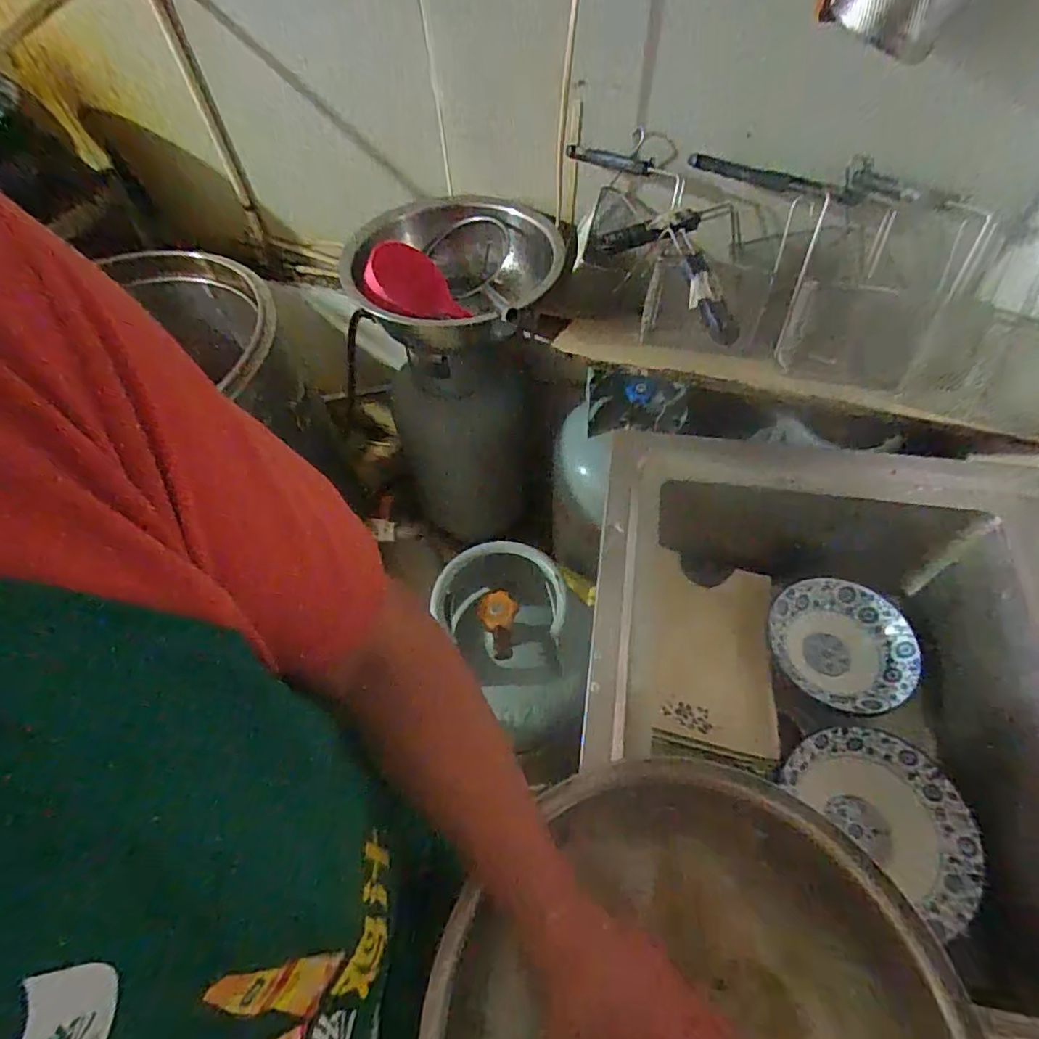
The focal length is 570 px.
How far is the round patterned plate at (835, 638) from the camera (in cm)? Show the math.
Edges: (769, 646), (920, 646)
Real size ≈ 21.8 cm
Size in pixels = 920 - 769 = 151 px
Depth = focal length · real size / size in pixels = 570 · 21.8 / 151 = 82.3 cm
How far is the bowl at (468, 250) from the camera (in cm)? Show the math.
Edges: (342, 288), (560, 232)
Real size ≈ 41.2 cm
Size in pixels = √((560 - 342)² + (288 - 232)²) = 225 px
Depth = focal length · real size / size in pixels = 570 · 41.2 / 225 = 104.4 cm
